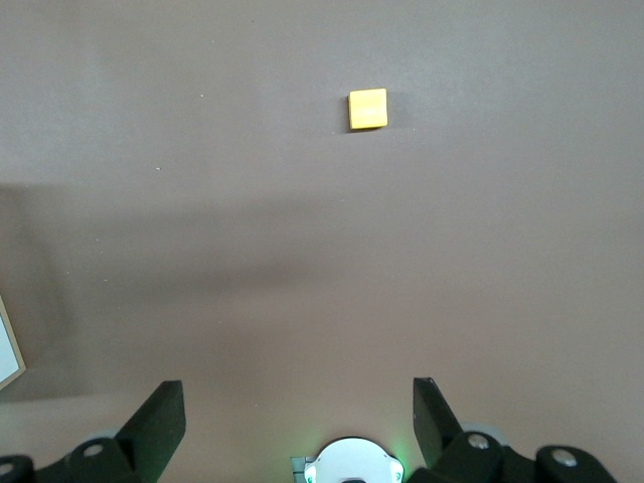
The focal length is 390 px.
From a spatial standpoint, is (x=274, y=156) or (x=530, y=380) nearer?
(x=274, y=156)

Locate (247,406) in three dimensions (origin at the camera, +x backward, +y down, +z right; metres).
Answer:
(-0.721, 0.303, -0.144)

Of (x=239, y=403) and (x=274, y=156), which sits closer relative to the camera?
(x=274, y=156)

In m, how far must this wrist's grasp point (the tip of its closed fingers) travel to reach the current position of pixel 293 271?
0.48

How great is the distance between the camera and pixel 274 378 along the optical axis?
0.70 metres

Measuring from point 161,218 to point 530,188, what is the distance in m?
0.59

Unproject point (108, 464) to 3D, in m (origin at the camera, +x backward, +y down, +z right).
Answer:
(-0.097, 0.056, -0.055)

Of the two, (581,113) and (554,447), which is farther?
(581,113)

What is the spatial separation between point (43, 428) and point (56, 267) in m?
0.34

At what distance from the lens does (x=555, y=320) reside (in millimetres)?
655

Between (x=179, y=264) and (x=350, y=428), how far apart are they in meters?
0.43

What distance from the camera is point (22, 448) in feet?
2.50

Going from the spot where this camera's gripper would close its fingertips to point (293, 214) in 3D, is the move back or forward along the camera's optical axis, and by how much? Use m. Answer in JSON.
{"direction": "forward", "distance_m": 0.458}

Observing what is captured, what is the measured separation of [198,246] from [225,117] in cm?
21.1

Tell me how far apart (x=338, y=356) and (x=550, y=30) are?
1.956 feet

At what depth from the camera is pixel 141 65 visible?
56.9cm

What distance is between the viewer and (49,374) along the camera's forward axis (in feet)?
2.35

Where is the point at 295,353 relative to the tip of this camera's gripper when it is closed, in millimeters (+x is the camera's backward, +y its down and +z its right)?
(-524, 136, -41)

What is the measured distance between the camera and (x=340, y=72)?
56.4cm

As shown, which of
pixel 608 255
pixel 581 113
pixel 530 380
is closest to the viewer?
pixel 581 113

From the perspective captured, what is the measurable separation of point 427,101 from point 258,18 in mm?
269

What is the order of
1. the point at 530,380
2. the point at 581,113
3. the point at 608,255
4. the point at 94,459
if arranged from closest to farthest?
the point at 94,459 < the point at 581,113 < the point at 608,255 < the point at 530,380

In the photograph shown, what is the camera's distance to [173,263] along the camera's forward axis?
25.60 inches

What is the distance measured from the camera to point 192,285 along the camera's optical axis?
2.165 feet

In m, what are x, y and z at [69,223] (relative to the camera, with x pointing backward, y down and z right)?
(-0.637, -0.032, -0.420)

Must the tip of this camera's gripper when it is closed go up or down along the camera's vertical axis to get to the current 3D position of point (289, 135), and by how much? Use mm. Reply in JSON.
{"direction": "up", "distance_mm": 223}

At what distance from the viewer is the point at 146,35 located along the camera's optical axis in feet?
1.83
